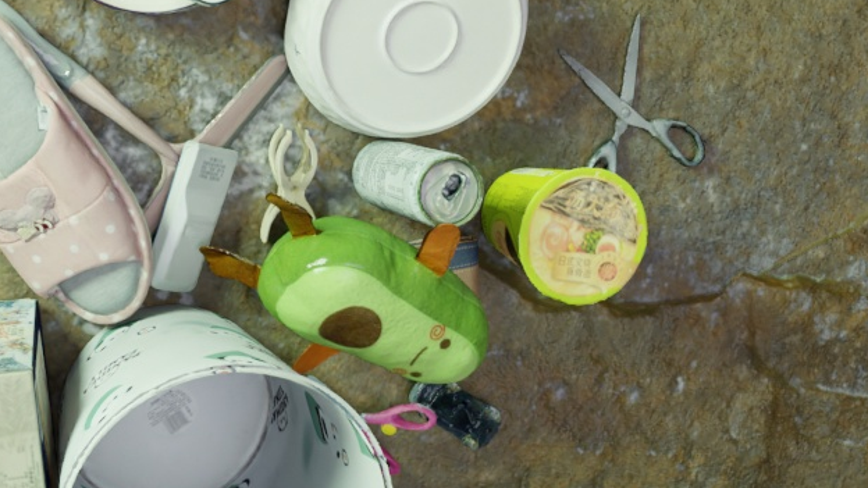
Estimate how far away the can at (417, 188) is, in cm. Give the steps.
Edge pixels: (351, 167), (483, 197)
Actual span ~ 10.8 cm
Span in pixels = sqrt((483 - 351)**2 + (197 - 167)**2) = 135 px
Focal length ~ 1280 px
Distance from the camera = focal length * actual span / span in pixels = 1280 * 10.8 / 135 = 102.4 cm
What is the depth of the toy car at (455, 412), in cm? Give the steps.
Edge pixels: (416, 383), (493, 437)
Actual span ~ 8.3 cm
Span in pixels = sqrt((493 - 416)**2 + (437 - 383)**2) = 94 px
Distance from the camera = focal length * actual span / span in pixels = 1280 * 8.3 / 94 = 113.0 cm
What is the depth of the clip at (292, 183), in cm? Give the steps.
Edge pixels: (279, 125), (267, 243)
Actual span ~ 9.8 cm
Span in pixels = sqrt((279 - 267)**2 + (243 - 125)**2) = 119 px
Distance from the camera = focal length * actual span / span in pixels = 1280 * 9.8 / 119 = 105.4 cm
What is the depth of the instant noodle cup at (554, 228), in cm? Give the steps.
Edge pixels: (483, 231), (647, 231)
Actual span ~ 13.8 cm
Span in pixels = 647 - 483 = 164 px
Distance from the camera = focal length * actual span / span in pixels = 1280 * 13.8 / 164 = 107.7 cm
